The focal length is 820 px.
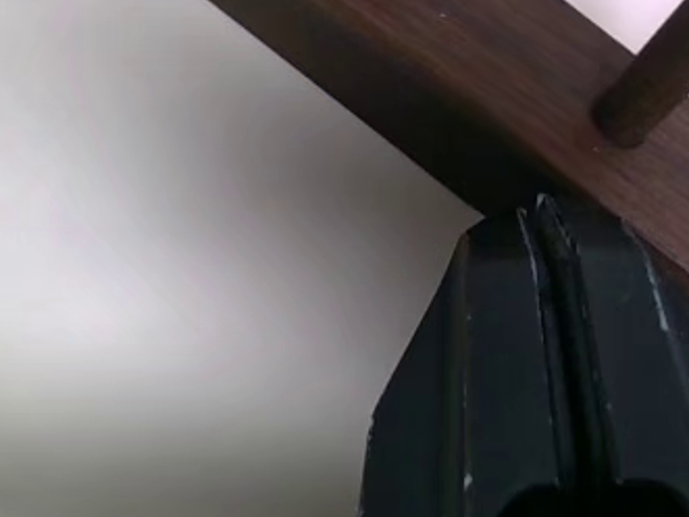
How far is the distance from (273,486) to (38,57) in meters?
0.063

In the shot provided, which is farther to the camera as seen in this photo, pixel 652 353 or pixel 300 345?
pixel 300 345

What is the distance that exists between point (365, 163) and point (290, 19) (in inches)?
0.86

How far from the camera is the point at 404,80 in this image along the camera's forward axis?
0.314 feet

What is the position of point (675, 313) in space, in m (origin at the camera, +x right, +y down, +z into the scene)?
(0.028, 0.005, 0.068)

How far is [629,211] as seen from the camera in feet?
0.294

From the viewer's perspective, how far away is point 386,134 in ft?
0.365

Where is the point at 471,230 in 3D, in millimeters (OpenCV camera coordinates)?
(13, -3, 83)

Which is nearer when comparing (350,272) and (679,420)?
(679,420)

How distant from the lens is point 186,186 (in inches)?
4.31

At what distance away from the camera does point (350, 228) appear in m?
0.110

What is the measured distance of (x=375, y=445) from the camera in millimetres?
64

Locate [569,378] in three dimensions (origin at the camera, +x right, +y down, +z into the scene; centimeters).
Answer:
(1.8, 1.0, 6.5)

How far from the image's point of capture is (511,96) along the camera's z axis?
0.303 feet

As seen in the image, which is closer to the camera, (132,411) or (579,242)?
(579,242)

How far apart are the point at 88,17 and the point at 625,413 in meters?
0.090

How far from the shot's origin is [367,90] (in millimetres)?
104

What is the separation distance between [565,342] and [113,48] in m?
0.077

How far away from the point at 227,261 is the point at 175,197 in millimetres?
11

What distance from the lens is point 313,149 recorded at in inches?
4.44

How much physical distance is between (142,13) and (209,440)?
59 mm
